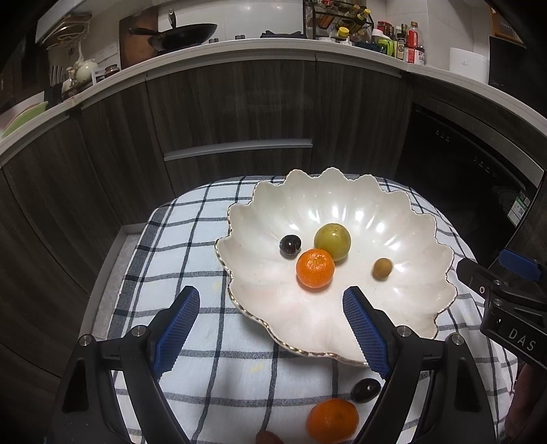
Of point <307, 150> and point <154, 239>, the camera is farther from point <307, 150>.
In the real scene, point <339, 106> and point <154, 239> are separated by 720 mm, point to point.
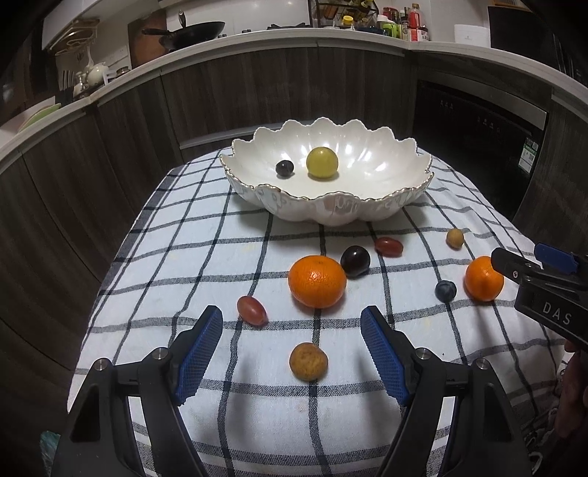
Of point <468, 317> and point <276, 69>, the camera is farther from point <276, 69>.
In the real scene, point <183, 236> and point <276, 69> are separated by 721 mm, point to point.
